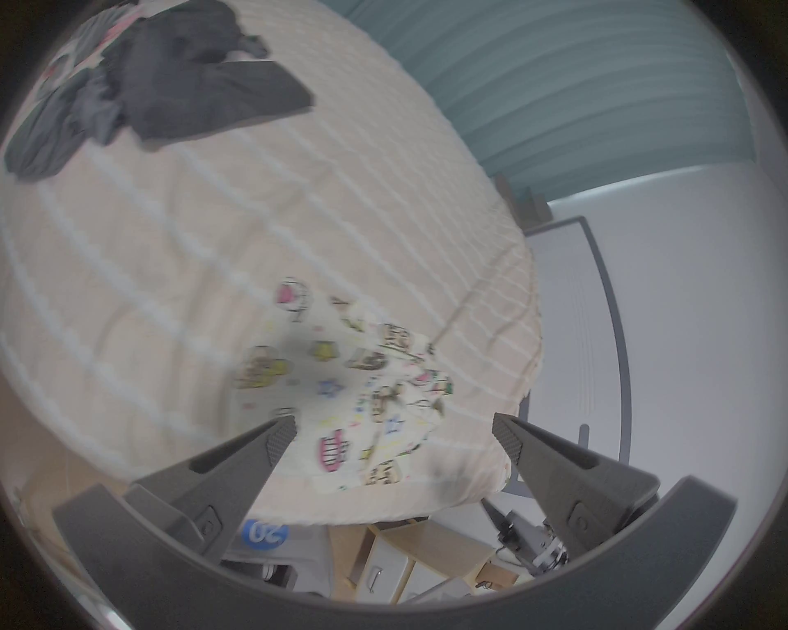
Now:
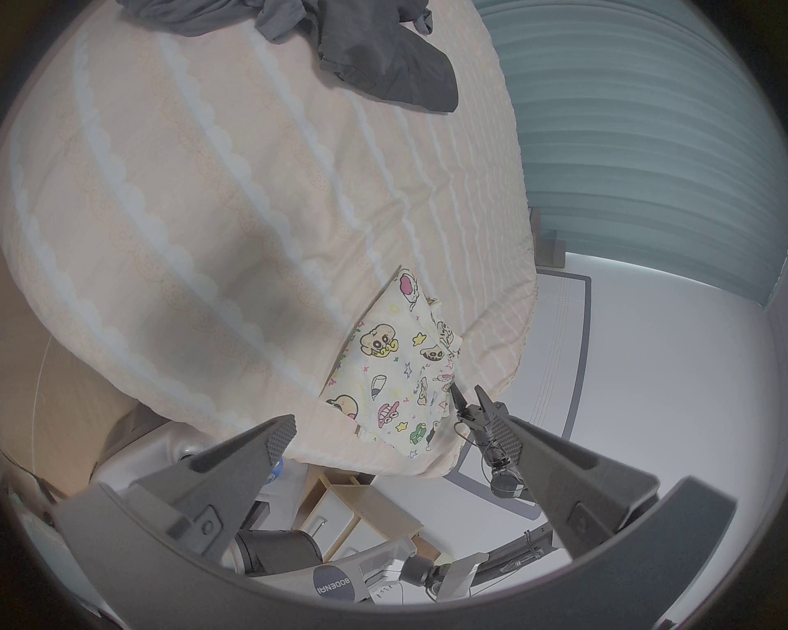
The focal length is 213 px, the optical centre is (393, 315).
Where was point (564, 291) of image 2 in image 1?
[562, 241]
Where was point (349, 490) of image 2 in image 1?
[403, 531]
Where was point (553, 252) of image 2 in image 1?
[535, 208]
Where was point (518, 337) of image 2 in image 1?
[526, 307]
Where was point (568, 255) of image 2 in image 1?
[551, 205]
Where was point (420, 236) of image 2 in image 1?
[307, 236]
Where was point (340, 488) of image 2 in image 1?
[391, 532]
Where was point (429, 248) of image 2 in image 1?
[327, 245]
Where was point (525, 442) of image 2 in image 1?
on the gripper
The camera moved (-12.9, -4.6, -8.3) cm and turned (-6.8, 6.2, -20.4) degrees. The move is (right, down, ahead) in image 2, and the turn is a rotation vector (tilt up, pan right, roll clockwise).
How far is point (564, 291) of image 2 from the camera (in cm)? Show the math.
Match in image 1: (562, 241)
Lens distortion: too large to triangulate
Depth: about 118.1 cm
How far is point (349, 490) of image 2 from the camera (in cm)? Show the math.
Match in image 1: (403, 531)
Lens distortion: too large to triangulate
Depth: about 79.1 cm
